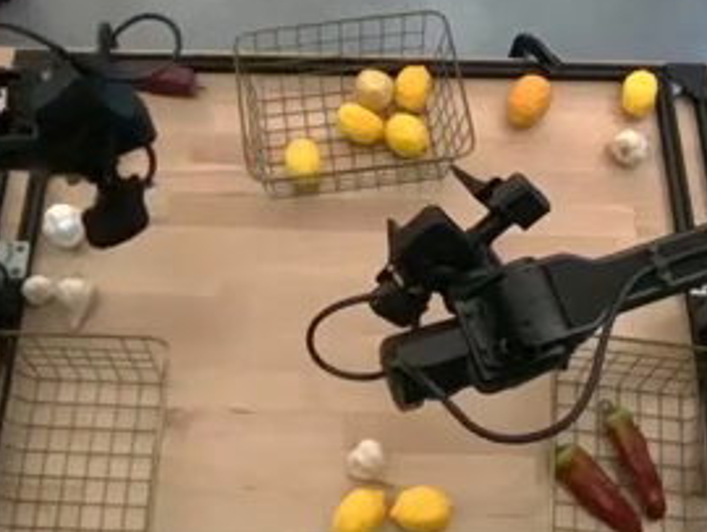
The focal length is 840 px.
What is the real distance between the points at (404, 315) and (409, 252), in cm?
10.0
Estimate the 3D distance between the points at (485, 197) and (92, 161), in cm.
37.2
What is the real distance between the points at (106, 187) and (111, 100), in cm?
14.1
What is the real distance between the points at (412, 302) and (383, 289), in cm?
2.9
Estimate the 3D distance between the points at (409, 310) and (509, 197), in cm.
14.0
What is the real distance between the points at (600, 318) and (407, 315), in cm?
21.1
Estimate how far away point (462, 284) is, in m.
0.706
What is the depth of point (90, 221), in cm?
82.9
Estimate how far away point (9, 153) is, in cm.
70.1
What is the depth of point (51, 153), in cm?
75.3
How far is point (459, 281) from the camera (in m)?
0.707
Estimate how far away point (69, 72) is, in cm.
69.9
